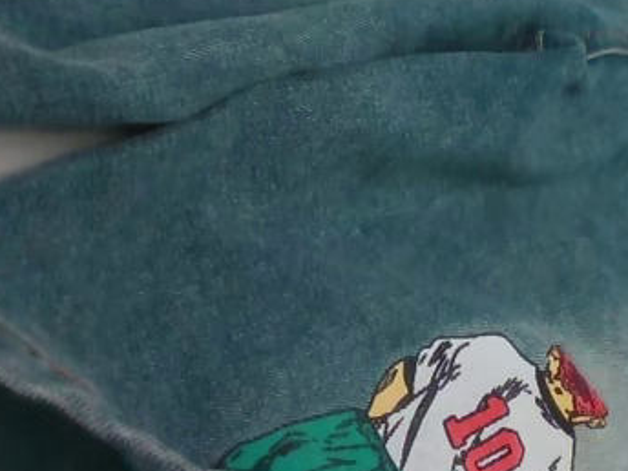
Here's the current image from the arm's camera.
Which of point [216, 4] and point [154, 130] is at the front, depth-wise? Point [154, 130].
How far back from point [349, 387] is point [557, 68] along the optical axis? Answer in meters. Around 0.056 metres.
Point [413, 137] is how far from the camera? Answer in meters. Around 0.295 metres.
